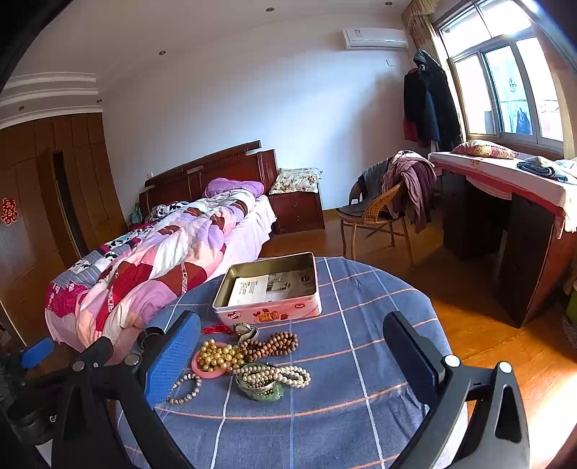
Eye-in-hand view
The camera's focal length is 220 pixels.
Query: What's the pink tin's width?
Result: approx. 21.5 cm
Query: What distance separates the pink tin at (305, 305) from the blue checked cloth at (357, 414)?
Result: approx. 20.5 cm
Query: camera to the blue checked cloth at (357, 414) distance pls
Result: approx. 19.5 cm
